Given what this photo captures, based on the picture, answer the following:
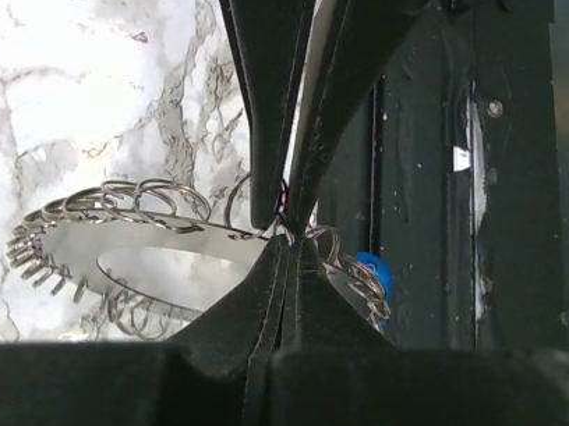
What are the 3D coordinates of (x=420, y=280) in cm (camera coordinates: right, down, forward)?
(8.0, 4.0, 32.0)

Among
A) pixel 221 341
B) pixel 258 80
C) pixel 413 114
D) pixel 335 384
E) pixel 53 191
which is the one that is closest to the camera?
pixel 335 384

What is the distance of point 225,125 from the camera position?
0.310 metres

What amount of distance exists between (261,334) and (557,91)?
346mm

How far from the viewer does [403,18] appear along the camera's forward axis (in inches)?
4.00

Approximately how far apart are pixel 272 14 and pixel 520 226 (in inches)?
11.04

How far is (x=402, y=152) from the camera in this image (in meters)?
0.330

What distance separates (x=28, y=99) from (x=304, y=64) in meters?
0.227

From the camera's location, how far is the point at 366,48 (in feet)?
0.351

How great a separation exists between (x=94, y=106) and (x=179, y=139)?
4.8 centimetres

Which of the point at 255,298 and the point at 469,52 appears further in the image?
the point at 469,52

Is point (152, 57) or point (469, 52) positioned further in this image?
point (469, 52)

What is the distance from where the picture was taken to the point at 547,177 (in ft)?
1.124

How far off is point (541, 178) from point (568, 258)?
2.09 inches

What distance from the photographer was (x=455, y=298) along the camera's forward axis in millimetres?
322

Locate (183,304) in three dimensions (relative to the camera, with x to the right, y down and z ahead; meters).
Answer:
(-0.051, 0.046, 0.284)

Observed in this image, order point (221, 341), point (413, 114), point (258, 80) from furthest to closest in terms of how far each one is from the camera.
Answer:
point (413, 114) > point (258, 80) > point (221, 341)

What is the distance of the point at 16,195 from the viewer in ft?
0.930

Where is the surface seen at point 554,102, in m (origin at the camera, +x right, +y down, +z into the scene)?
(0.182, -0.075, 0.354)

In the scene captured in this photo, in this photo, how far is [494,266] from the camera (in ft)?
1.072

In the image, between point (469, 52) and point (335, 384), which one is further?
point (469, 52)

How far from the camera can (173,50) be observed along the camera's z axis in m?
0.310

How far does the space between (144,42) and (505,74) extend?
0.229 meters
